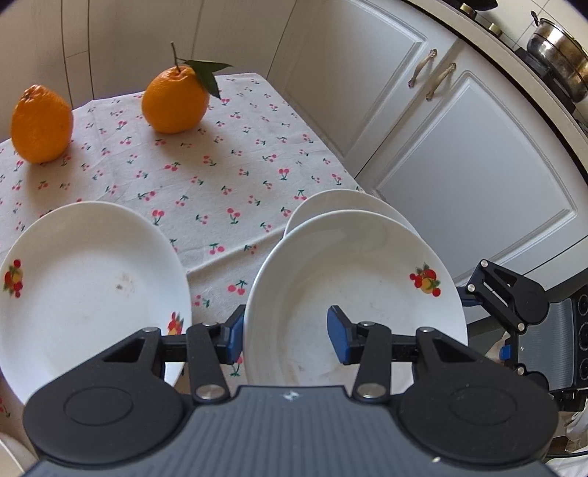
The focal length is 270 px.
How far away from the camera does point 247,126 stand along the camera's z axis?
338mm

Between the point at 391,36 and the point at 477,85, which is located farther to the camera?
the point at 391,36

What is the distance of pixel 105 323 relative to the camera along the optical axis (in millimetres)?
177

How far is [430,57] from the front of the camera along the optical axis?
521mm

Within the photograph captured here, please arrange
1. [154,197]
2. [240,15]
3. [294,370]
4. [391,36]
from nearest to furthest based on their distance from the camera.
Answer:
[294,370] < [154,197] < [391,36] < [240,15]

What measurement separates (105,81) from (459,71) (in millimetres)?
1081

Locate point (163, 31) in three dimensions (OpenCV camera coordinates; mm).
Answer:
(-422, -712, 618)

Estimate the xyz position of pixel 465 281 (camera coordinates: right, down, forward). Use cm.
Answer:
(55.9, 11.1, 74.6)

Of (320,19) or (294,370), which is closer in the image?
(294,370)

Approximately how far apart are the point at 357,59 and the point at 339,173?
638mm

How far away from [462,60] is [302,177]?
1.960ft

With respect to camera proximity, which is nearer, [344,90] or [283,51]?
[344,90]

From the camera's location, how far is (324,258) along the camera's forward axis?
0.560 ft

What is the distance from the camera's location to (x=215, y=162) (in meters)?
0.290

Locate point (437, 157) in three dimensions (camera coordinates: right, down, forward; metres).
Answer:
(0.416, -0.254, 0.675)

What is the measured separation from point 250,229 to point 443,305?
187 millimetres

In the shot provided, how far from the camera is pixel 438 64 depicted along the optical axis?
52.4 cm

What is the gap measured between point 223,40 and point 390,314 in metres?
1.067

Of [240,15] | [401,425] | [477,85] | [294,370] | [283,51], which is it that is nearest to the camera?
[401,425]

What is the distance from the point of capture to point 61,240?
0.577ft

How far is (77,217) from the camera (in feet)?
0.590

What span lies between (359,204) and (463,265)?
64.5cm

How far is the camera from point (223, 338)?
0.340 ft
